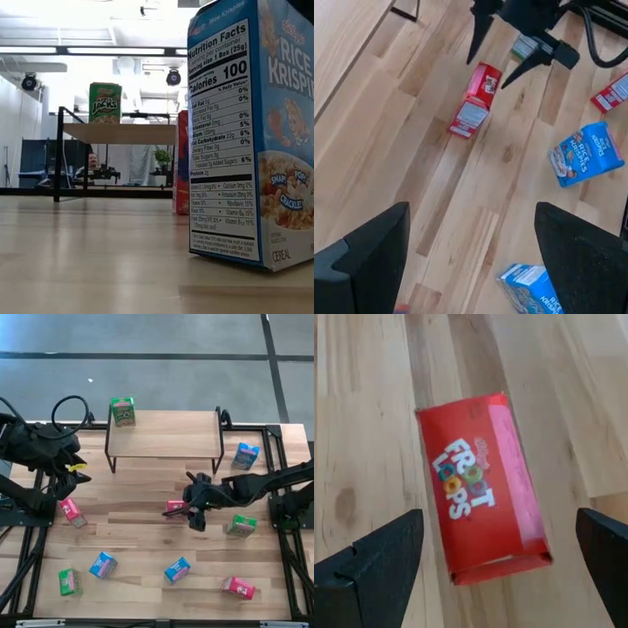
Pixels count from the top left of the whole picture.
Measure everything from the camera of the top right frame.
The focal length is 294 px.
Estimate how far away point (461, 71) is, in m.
0.577
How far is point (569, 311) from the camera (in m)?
0.083
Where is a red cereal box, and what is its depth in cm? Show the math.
Pixel: (474, 99)
Edge pixels: (464, 95), (490, 106)
Span in the image = √((490 − 464)² + (106 − 95)²) = 28 px
True span ≈ 3.9 cm
Depth = focal length × true span ÷ span in the image = 294 × 3.9 ÷ 28 = 40.9 cm
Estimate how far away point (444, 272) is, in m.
0.467
